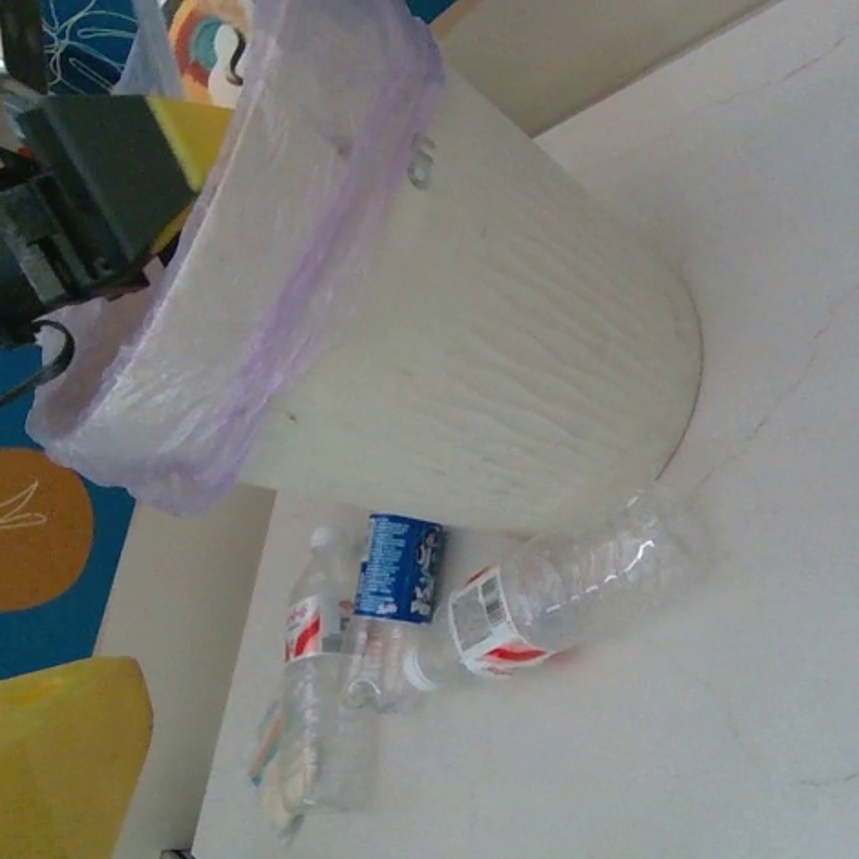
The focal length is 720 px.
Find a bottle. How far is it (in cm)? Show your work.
Pixel: (563, 593)
Edge pixels: (527, 543), (571, 646)
Apparent size = √((571 - 527)² + (646 - 543)²) = 112 px
Real size ≈ 6.4 cm
Distance = focal length · real size / apparent size = 720 · 6.4 / 112 = 41.1 cm
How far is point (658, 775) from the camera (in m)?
0.381
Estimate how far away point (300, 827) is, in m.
0.602
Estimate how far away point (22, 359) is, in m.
0.730
